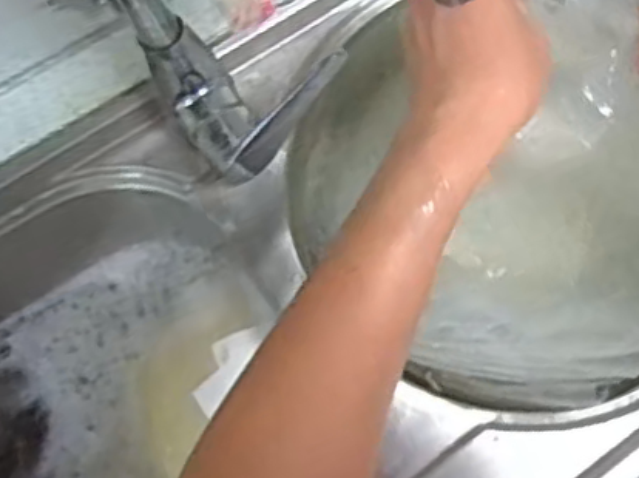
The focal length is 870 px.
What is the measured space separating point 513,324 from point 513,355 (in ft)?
0.075

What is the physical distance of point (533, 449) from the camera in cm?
54.9

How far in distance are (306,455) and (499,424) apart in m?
0.255

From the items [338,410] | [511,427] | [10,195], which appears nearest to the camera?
[338,410]

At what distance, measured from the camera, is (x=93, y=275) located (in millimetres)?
739

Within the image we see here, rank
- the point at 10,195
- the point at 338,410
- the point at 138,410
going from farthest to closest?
1. the point at 138,410
2. the point at 10,195
3. the point at 338,410

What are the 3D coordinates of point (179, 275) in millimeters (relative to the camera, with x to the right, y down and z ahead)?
(-110, 27, 731)

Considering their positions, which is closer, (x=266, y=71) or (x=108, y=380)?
(x=266, y=71)

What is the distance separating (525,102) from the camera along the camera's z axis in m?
0.368

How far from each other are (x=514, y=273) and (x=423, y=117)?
0.279 m

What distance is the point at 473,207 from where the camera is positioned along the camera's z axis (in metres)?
0.643

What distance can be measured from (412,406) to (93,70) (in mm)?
321

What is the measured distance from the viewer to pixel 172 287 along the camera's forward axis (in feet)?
2.393

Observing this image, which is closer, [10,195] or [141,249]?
[10,195]

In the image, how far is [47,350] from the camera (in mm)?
721

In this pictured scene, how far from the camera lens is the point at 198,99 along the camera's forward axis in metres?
0.552

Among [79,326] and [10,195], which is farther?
[79,326]

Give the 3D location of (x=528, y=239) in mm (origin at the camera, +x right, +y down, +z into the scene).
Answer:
(152, 1, 625)

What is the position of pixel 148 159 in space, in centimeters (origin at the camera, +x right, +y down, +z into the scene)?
(-11.9, -5.7, 63.4)

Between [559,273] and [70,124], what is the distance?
358 millimetres

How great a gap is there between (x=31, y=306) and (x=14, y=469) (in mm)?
121

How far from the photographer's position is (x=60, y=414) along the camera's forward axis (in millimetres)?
708

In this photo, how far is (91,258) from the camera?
0.744 meters
